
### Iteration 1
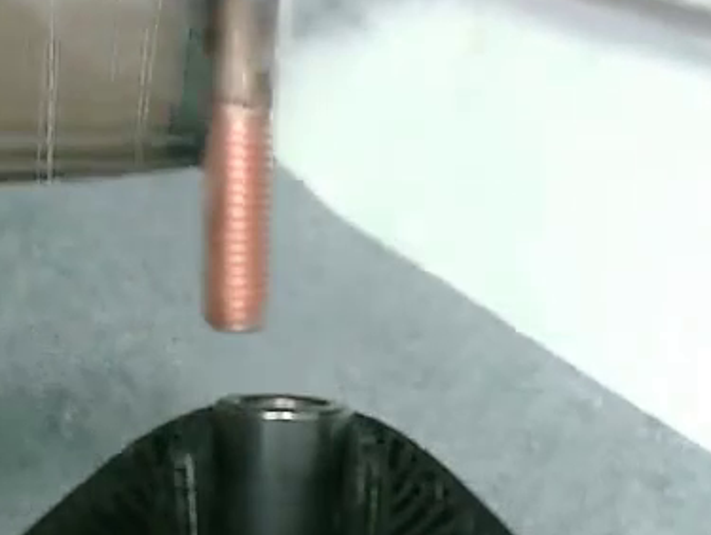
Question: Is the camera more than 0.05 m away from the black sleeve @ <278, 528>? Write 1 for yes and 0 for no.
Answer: 1


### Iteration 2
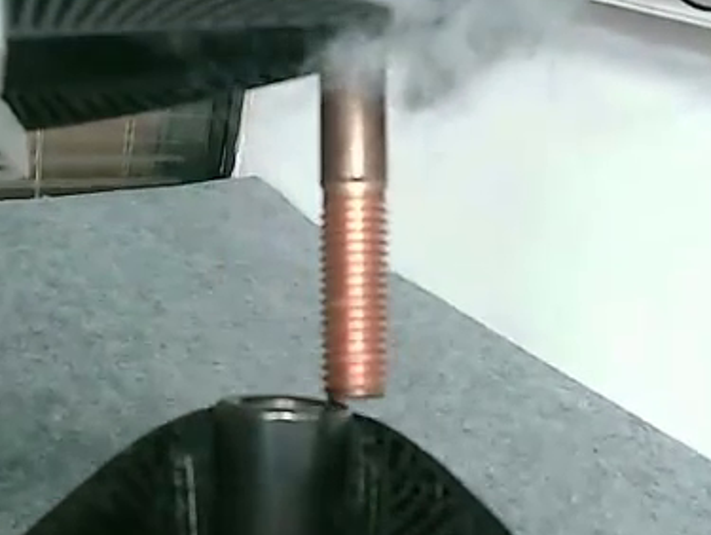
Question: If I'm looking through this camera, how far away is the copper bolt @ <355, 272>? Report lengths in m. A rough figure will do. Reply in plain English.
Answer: I'd estimate 0.13 m.

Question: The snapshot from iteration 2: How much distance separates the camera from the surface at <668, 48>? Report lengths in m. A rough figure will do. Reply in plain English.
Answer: Its depth is about 0.51 m.

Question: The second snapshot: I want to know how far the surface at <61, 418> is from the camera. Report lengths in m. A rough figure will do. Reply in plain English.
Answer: Close to 0.43 m.

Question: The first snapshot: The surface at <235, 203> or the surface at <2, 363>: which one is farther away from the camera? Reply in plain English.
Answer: The surface at <2, 363> is the farther one.

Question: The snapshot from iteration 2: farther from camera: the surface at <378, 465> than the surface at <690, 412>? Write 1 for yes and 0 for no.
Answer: 0

